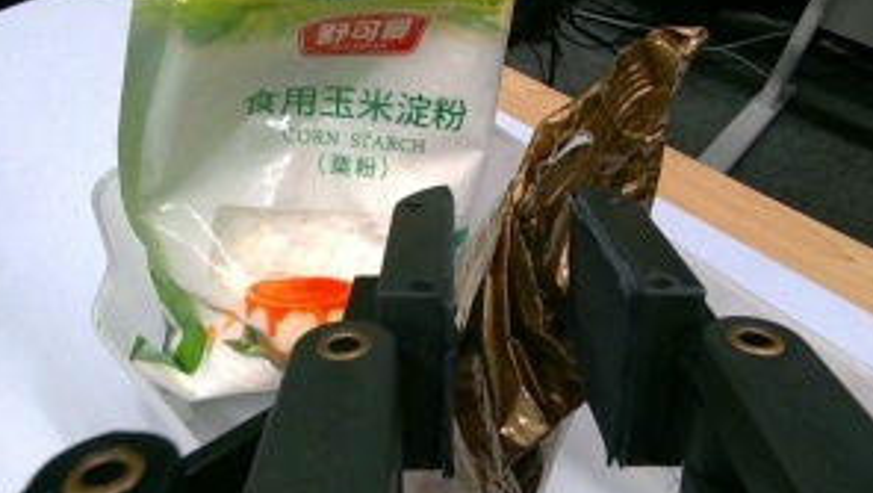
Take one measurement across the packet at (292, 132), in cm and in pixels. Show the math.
Actual size ~ 11.4 cm
Endpoints: (123, 117), (484, 149)
Size in the image = sqrt((484 - 123)**2 + (149 - 117)**2) = 362 px
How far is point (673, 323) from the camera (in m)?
0.07
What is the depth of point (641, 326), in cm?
7.4
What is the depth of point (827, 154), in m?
1.52
